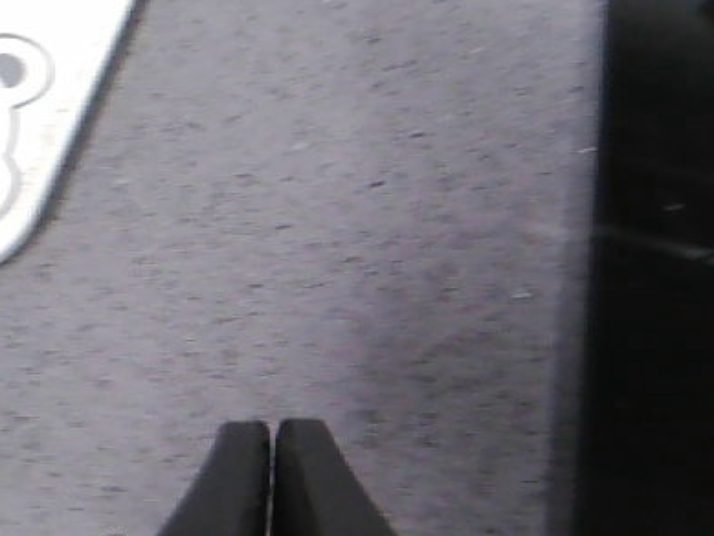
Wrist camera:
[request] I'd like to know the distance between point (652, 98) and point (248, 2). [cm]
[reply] I'd say 17 cm.
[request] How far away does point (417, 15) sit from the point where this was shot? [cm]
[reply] Its depth is about 39 cm.
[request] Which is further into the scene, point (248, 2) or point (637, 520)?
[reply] Point (248, 2) sits farther back.
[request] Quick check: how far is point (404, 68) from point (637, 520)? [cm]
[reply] About 19 cm.
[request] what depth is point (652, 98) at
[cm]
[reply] It's roughly 38 cm from the lens.
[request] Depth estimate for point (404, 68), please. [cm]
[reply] Looks like 37 cm.
